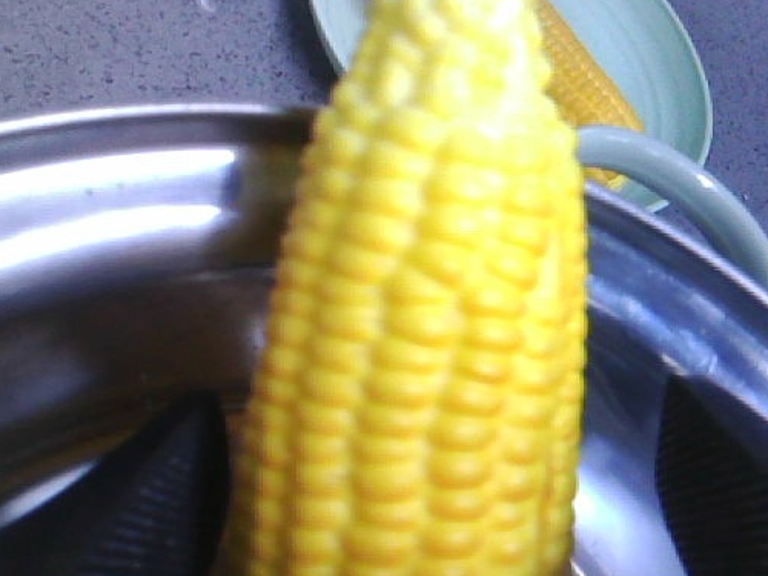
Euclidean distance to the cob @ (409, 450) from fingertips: 3.3 centimeters
